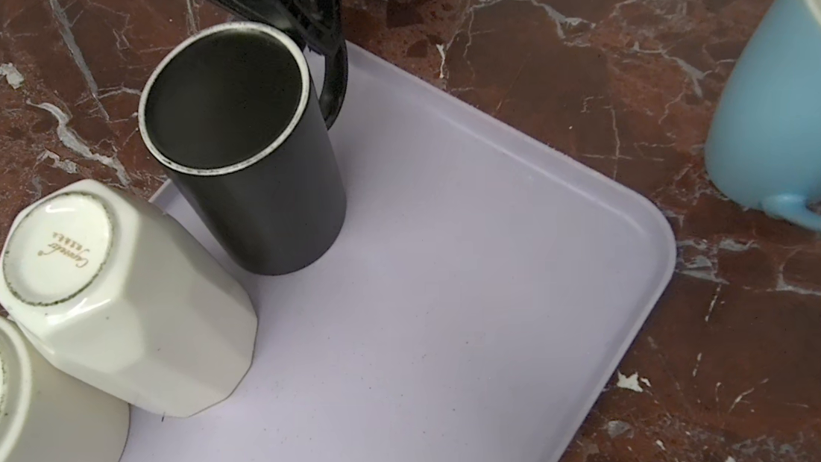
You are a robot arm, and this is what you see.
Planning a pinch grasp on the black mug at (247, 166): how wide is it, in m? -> roughly 0.072 m
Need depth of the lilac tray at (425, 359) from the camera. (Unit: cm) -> roughly 26.9 cm
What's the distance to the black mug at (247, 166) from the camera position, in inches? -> roughly 8.5 in
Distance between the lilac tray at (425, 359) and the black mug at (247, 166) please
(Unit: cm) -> roughly 12.9 cm
